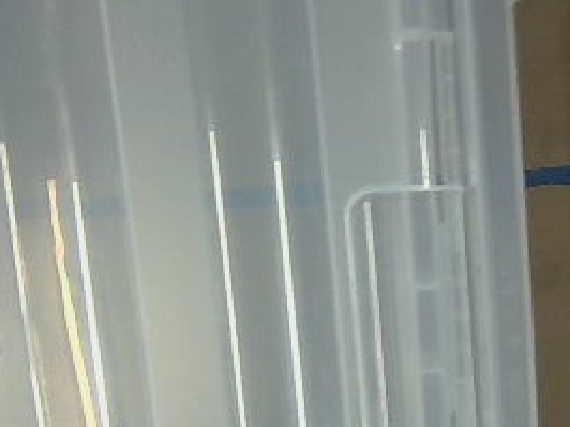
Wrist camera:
| point (487, 119) distance from lens (m) | 0.305 |
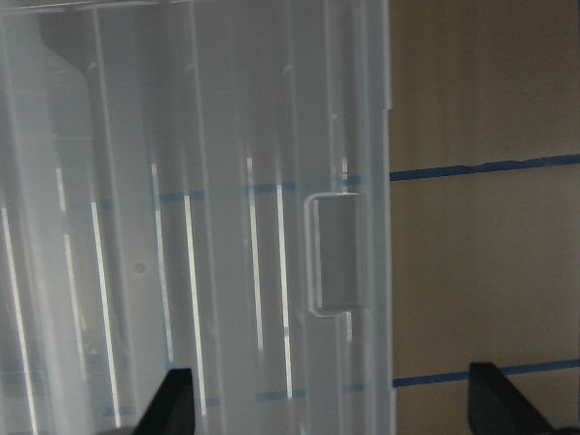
| point (286, 406) distance from lens (m) | 0.529 |
